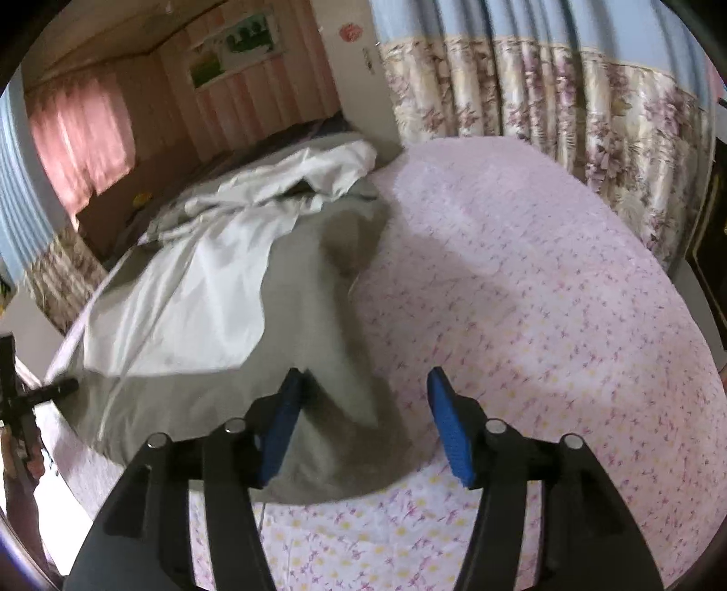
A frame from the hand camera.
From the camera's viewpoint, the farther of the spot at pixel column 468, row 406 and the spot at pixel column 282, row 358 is the spot at pixel column 282, row 358.
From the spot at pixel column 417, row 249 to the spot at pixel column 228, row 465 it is 23 centimeters.
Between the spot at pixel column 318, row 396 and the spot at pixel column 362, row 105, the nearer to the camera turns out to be the spot at pixel column 318, row 396.
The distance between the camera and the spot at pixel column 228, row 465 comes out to 6 centimeters.
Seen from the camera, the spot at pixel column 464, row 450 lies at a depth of 7 centimeters.
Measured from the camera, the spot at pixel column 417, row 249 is 25 centimeters away.
